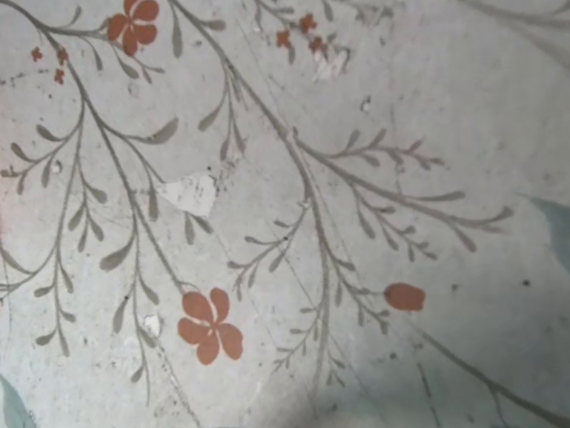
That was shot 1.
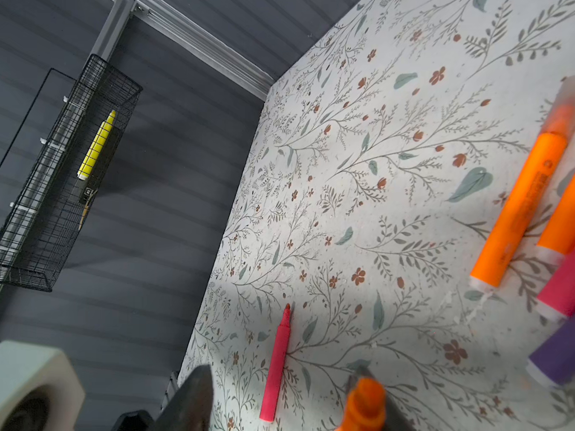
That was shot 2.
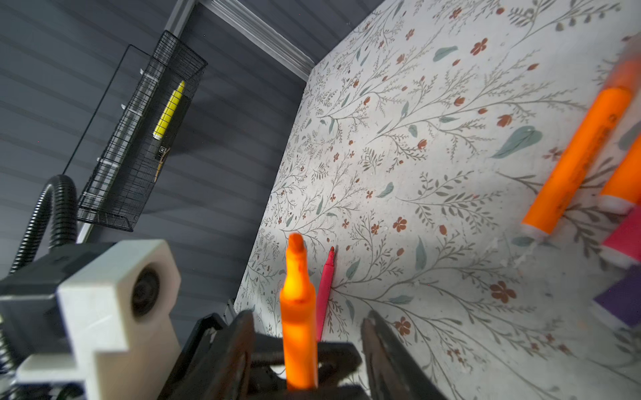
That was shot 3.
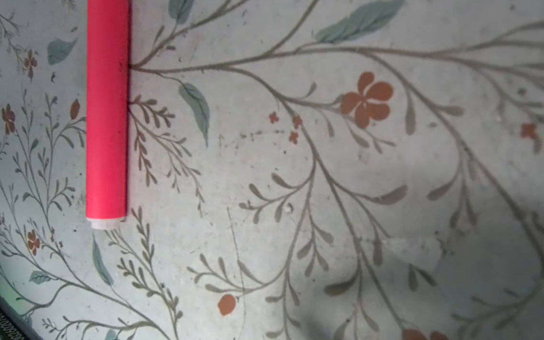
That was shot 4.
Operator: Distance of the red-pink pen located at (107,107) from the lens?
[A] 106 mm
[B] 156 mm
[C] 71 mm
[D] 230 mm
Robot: [B]
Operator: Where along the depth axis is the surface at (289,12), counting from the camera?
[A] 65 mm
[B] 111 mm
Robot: [B]
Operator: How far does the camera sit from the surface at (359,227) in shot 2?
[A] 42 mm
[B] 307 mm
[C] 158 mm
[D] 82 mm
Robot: [B]
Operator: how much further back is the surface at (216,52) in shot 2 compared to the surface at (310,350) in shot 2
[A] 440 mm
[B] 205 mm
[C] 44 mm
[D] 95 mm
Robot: [A]
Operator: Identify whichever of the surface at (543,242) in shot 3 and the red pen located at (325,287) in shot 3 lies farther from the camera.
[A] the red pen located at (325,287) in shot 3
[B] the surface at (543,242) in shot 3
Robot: [A]
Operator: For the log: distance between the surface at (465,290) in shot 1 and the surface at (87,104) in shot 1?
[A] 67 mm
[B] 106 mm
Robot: [B]
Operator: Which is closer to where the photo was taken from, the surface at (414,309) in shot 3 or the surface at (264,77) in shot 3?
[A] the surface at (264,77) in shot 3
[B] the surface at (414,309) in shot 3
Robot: [B]
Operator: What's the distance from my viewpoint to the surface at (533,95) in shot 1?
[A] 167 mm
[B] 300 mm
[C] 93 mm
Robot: [C]
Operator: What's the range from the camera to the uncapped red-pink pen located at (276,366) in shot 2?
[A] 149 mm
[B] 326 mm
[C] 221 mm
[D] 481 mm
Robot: [B]
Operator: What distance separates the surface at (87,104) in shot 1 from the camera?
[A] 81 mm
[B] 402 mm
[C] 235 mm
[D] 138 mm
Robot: [D]
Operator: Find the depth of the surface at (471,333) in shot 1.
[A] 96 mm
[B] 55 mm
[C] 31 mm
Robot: [A]
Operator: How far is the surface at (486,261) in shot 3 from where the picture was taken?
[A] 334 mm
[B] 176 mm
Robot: [B]
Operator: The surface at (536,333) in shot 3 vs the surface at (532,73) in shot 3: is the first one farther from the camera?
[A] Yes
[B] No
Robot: [B]
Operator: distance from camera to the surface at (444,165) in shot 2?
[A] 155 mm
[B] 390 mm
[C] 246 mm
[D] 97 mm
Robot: [C]
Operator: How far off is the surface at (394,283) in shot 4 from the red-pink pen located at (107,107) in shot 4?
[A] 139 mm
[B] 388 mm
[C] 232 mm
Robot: [A]
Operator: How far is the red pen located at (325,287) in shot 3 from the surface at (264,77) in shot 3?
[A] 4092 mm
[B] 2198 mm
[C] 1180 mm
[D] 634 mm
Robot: [D]
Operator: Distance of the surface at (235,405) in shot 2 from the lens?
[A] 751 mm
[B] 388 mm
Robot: [B]
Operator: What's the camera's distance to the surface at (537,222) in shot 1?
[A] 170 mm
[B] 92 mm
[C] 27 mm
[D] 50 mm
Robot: [B]
